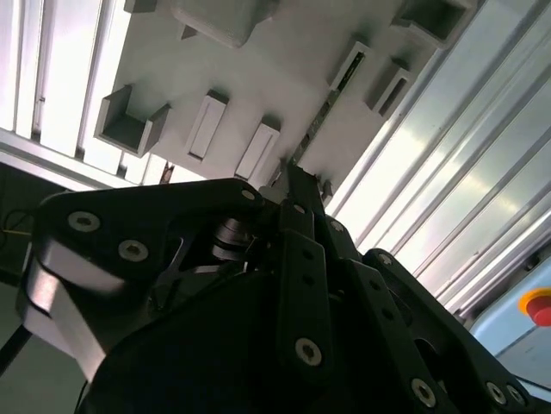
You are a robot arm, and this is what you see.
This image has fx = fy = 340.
Measured from the camera, the spot at (93, 235) is 0.073 meters away.
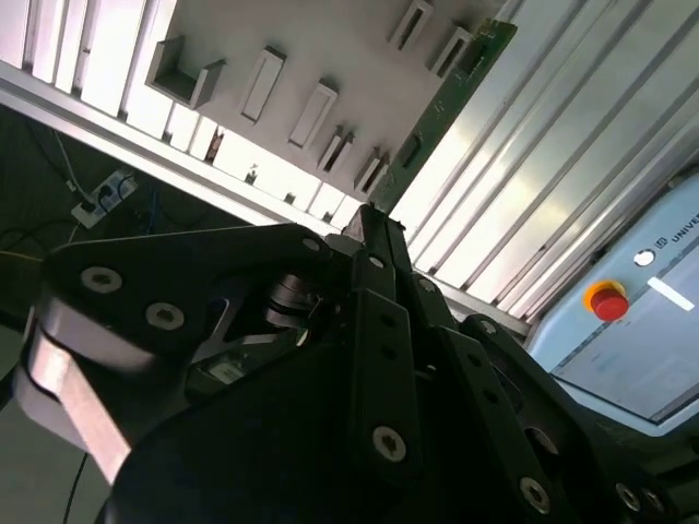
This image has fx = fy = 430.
Measured from the camera, the spot at (188, 102) is 0.318 meters away.
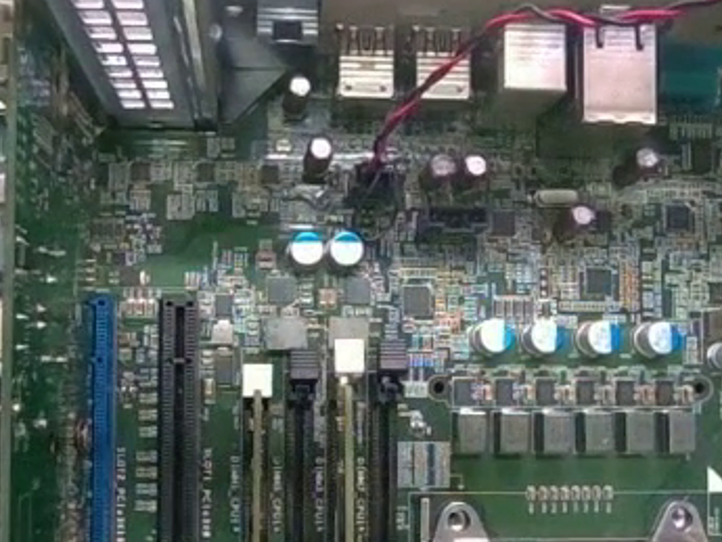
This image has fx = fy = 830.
Measured from the camera, the spot at (524, 444) is 0.200 meters away.
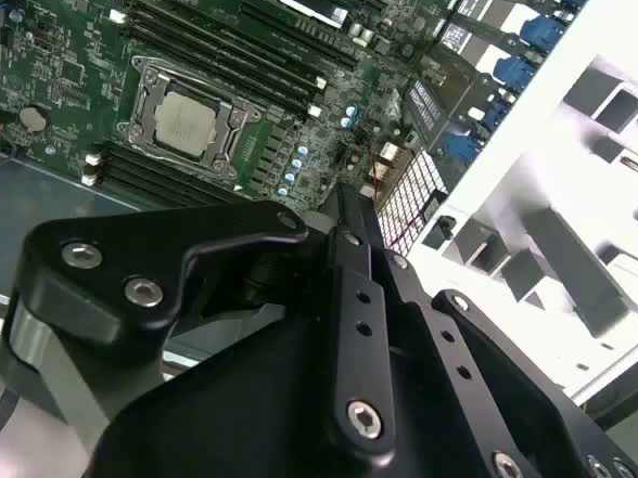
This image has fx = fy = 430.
Measured from the camera, the spot at (410, 24) is 0.295 meters away.
